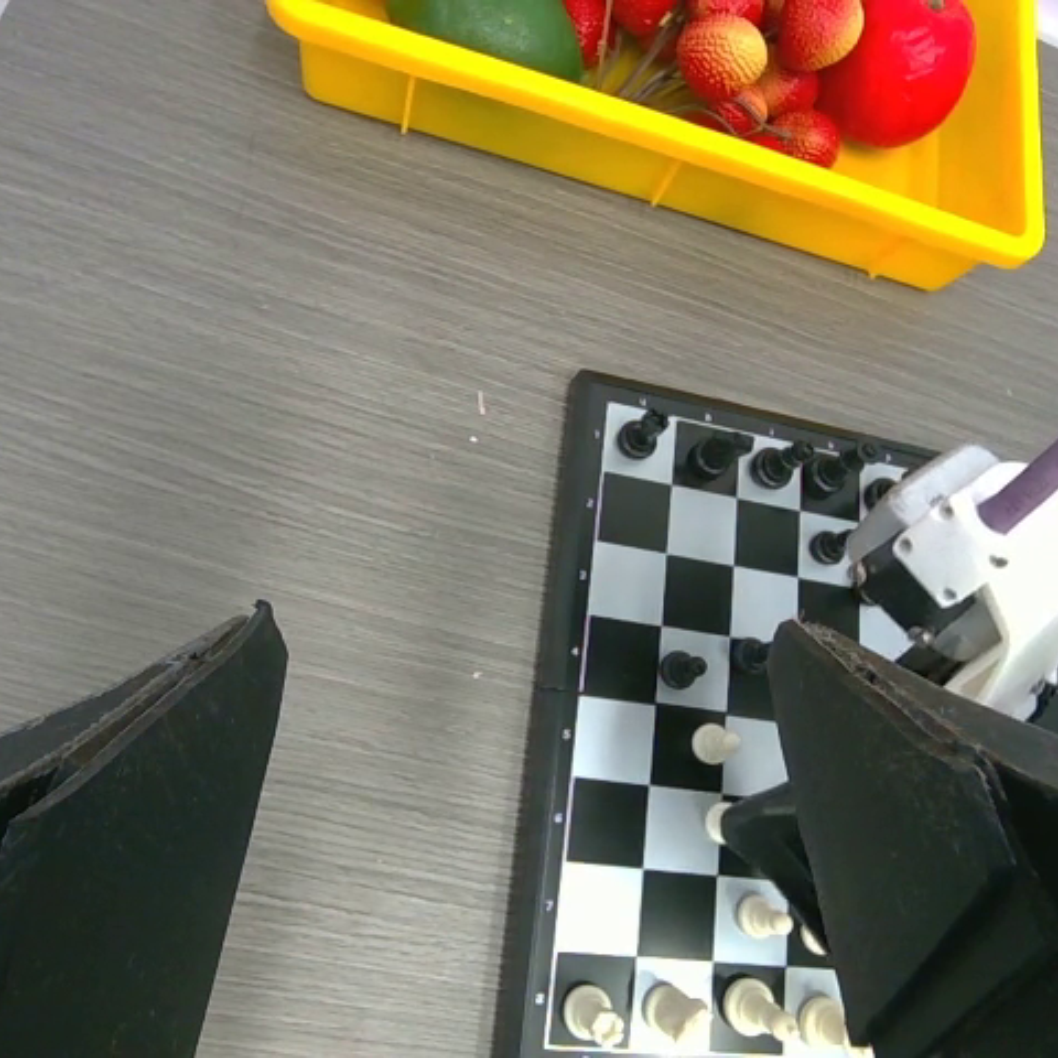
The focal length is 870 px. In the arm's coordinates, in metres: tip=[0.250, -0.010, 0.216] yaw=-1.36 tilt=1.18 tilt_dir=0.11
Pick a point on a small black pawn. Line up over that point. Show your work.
Small black pawn: at (684, 666)
Going straight down, the gripper lands at: (402, 725)
Gap right in the image ≈ 0.108 m
Gap up in the image ≈ 0.023 m
Image right, in the arm's axes = (cos(yaw), sin(yaw)) = (cos(-1.36), sin(-1.36)) = (0.209, -0.978)
Image up, in the arm's axes = (-sin(yaw), cos(yaw)) = (0.978, 0.209)
Move = gap right × image right + gap up × image up = 0.108 × (0.209, -0.978) + 0.023 × (0.978, 0.209) = (0.045, -0.101) m
New position = tip + move = (0.250, -0.010) + (0.045, -0.101) = (0.295, -0.111) m
Distance to move = √(0.045² + (-0.101)²) = 0.111 m
Lined up before the move (within 0.02 m)? 0.111 ≥ 0.02, so no
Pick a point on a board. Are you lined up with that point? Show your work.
Board: at (668, 560)
Going straight down, the gripper lands at: (402, 725)
Gap right in the image ≈ 0.106 m
Gap up in the image ≈ 0.068 m
Image right, in the arm's axes = (cos(yaw), sin(yaw)) = (cos(-1.36), sin(-1.36)) = (0.209, -0.978)
Image up, in the arm's axes = (-sin(yaw), cos(yaw)) = (0.978, 0.209)
Move = gap right × image right + gap up × image up = 0.106 × (0.209, -0.978) + 0.068 × (0.978, 0.209) = (0.089, -0.089) m
New position = tip + move = (0.250, -0.010) + (0.089, -0.089) = (0.339, -0.099) m
Distance to move = √(0.089² + (-0.089)²) = 0.126 m
Lined up (within 0.02 m)? 0.126 ≥ 0.02, so no
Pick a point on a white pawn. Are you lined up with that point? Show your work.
White pawn: at (752, 1012)
Going straight down, the gripper lands at: (402, 725)
Gap right in the image ≈ 0.130 m
Gap up in the image ≈ -0.105 m
Image right, in the arm's axes = (cos(yaw), sin(yaw)) = (cos(-1.36), sin(-1.36)) = (0.209, -0.978)
Image up, in the arm's axes = (-sin(yaw), cos(yaw)) = (0.978, 0.209)
Move = gap right × image right + gap up × image up = 0.130 × (0.209, -0.978) + (-0.105) × (0.978, 0.209) = (-0.076, -0.149) m
New position = tip + move = (0.250, -0.010) + (-0.076, -0.149) = (0.174, -0.159) m
Distance to move = √((-0.076)² + (-0.149)²) = 0.167 m
Lined up (within 0.02 m)? 0.167 ≥ 0.02, so no
